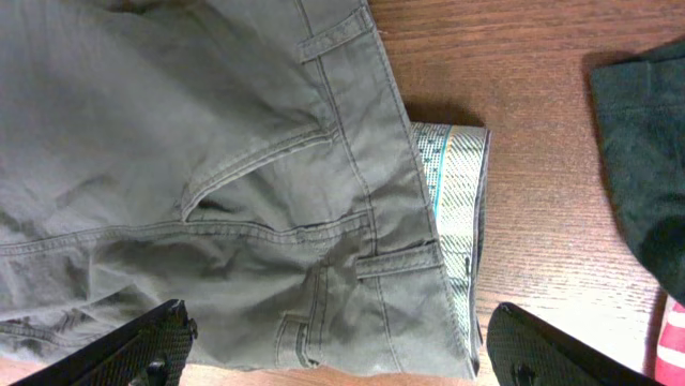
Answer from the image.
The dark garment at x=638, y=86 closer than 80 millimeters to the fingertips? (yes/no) no
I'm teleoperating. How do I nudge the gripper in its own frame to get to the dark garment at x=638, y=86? right 149 millimeters, up 48 millimeters, forward 107 millimeters
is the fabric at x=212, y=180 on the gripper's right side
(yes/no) no
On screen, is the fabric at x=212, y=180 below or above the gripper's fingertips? above
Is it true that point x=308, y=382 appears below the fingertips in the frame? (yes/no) yes
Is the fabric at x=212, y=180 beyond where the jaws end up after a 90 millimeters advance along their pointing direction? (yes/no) yes
